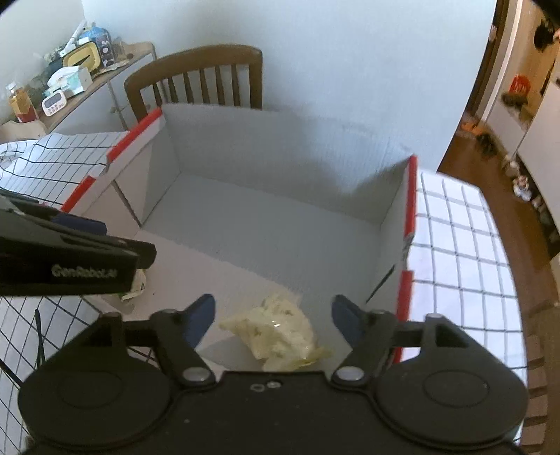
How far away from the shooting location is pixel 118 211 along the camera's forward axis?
24.7 cm

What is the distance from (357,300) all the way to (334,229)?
0.282ft

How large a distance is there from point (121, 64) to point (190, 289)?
921mm

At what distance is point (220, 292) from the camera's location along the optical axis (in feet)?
0.814

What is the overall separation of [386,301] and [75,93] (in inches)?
37.24

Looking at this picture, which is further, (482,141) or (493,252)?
(482,141)

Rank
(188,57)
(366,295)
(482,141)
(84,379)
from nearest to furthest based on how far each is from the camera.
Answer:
1. (84,379)
2. (366,295)
3. (188,57)
4. (482,141)

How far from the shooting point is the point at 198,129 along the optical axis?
0.269 meters

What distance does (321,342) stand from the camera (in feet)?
0.722

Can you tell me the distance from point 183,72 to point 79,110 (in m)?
0.356

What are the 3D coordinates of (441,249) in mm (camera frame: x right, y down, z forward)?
(202, 13, 271)

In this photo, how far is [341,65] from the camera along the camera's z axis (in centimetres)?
78.1

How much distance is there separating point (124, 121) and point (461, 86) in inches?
50.68

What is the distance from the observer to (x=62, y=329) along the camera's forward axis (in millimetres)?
216

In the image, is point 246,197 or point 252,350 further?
point 246,197

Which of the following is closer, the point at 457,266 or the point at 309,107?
the point at 457,266

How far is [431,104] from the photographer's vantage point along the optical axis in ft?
2.646

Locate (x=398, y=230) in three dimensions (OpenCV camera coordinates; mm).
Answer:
(96, -6, 187)

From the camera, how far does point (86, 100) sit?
0.553 m

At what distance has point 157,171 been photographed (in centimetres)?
29.0

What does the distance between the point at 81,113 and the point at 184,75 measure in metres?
0.362

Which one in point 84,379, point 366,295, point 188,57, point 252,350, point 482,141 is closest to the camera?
point 84,379

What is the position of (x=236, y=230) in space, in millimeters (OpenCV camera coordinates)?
(-44, -9, 289)
